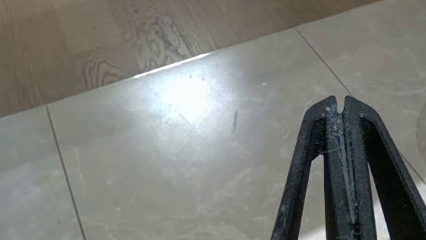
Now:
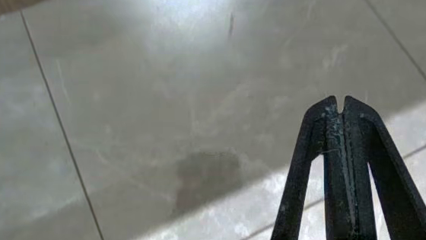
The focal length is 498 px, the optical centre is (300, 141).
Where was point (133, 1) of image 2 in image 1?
[147, 99]
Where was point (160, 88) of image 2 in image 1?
[168, 173]
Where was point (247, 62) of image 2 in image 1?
[249, 151]
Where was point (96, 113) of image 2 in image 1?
[107, 195]
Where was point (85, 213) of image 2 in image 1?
out of view
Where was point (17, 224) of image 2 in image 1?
out of view
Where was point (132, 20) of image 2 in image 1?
[146, 114]
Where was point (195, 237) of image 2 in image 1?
out of view
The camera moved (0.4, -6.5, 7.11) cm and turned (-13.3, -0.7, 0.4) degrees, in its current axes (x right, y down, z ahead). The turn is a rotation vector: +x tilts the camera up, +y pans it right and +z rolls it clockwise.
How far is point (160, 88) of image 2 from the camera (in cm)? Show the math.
In image 1: (168, 173)
Lens distortion: small
With the camera's turn undone = (168, 173) rotated by (13.3, 0.7, -0.4) degrees = (173, 58)
Disparity in y = 58 - 88 = -30 px
Pixels from centre = 58 - 141 = -83 px
Depth = (focal length * move down - pixels from centre * move ahead) / disparity = (498 * (-6.5) - (-83) * 7.11) / (-30) = (-3237 - (-590.13)) / (-30) = -2646.87 / (-30) = 88.2 cm
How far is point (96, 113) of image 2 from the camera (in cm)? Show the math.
In image 1: (107, 195)
Lens distortion: small
With the camera's turn undone = (107, 195) rotated by (13.3, 0.7, -0.4) degrees = (114, 80)
Disparity in y = 80 - 113 = -33 px
Pixels from centre = 80 - 141 = -61 px
Depth = (focal length * move down - pixels from centre * move ahead) / disparity = (498 * (-6.5) - (-61) * 7.11) / (-33) = (-3237 - (-433.71)) / (-33) = -2803.29 / (-33) = 84.9 cm
